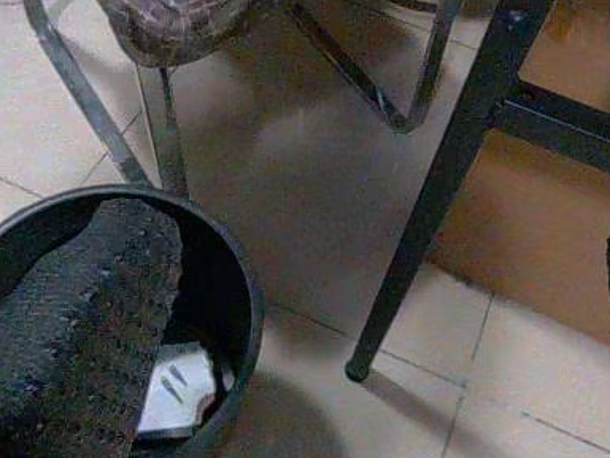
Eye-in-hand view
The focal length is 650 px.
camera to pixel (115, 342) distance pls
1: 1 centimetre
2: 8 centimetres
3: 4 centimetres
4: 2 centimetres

2

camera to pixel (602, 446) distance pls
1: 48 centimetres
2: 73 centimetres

2

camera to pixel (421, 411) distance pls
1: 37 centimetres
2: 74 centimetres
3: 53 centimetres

2

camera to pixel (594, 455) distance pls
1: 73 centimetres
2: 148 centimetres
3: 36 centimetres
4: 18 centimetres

1

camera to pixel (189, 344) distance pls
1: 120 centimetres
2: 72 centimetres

2

